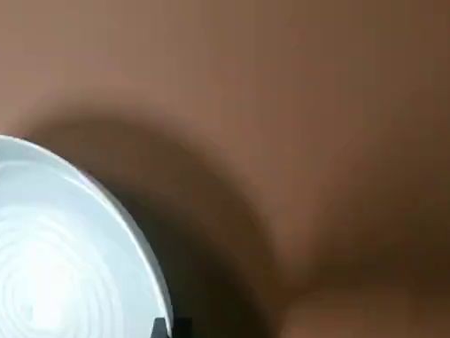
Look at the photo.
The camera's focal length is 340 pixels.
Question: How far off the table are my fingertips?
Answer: 2.1 cm

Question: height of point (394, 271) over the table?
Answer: 0.0 cm

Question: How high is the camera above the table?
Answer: 14.3 cm

